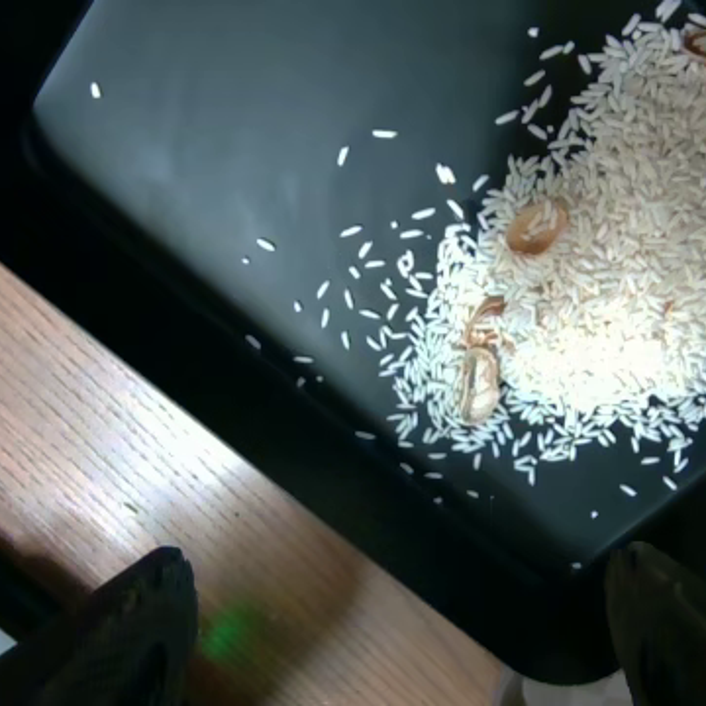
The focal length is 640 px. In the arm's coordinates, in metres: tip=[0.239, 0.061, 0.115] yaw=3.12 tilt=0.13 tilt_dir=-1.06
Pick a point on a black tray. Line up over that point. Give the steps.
Black tray: at (118, 193)
Where the gripper would land: (418, 333)
Offset right in the image ≈ -0.098 m
Offset up in the image ≈ 0.043 m
Image right, in the arm's axes = (cos(yaw), sin(yaw)) = (cos(3.12), sin(3.12)) = (-1.000, 0.022)
Image up, in the arm's axes = (-sin(yaw), cos(yaw)) = (-0.022, -1.000)
Move = offset right × image right + offset up × image up = -0.098 × (-1.000, 0.022) + 0.043 × (-0.022, -1.000) = (0.097, -0.045) m
Target = tip + move = (0.239, 0.061) + (0.097, -0.045) = (0.336, 0.016) m
Length of the move = √(0.097² + (-0.045)²) = 0.107 m
Lined up already (within 0.02 m)? 0.107 ≥ 0.02, so no
